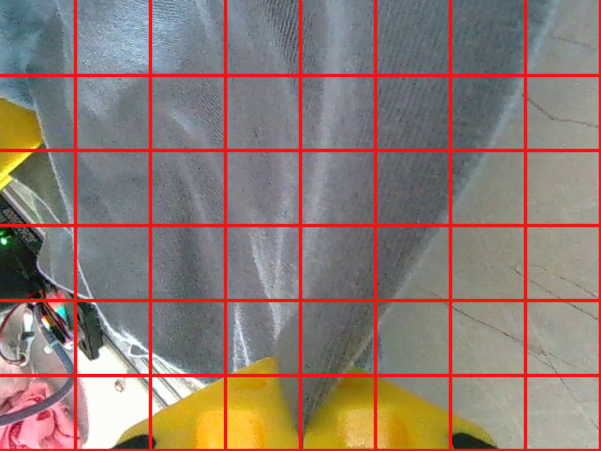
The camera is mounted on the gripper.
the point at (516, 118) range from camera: 0.080 metres
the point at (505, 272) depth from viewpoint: 0.094 metres
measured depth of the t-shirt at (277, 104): 0.106 metres
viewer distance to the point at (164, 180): 0.151 metres
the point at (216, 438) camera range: 0.074 metres
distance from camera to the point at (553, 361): 0.095 metres
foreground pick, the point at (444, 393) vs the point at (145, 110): the point at (444, 393)
